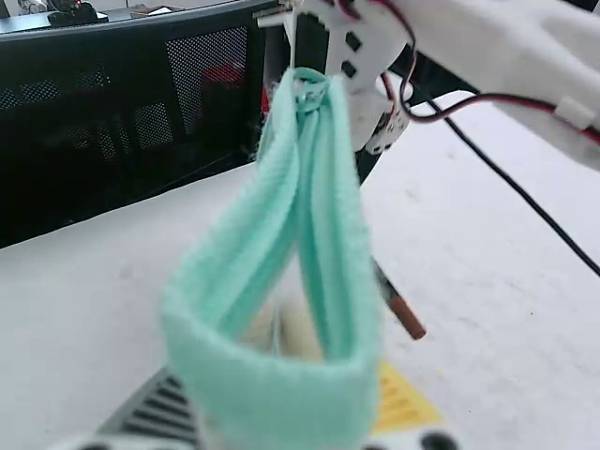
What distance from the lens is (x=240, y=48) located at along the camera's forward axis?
0.573m

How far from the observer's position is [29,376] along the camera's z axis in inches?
12.22

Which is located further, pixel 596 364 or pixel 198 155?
pixel 198 155

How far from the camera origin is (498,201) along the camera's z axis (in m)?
0.452

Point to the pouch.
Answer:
(300, 244)

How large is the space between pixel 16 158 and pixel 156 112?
176 mm

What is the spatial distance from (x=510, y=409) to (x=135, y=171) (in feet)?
1.765

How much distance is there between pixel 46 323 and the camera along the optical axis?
350mm

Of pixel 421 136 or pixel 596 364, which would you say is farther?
pixel 421 136

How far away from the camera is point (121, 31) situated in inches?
18.08

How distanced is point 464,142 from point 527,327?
1.019 ft

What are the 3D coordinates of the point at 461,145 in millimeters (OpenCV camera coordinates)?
(212, -103, 559)

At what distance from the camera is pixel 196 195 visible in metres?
0.497

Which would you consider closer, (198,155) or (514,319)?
(514,319)

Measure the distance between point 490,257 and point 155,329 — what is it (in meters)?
0.296

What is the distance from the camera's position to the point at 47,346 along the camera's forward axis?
332 millimetres

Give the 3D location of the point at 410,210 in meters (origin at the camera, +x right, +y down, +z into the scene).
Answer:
(0.116, -0.015, 0.449)

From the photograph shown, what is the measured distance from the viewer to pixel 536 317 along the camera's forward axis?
0.326m
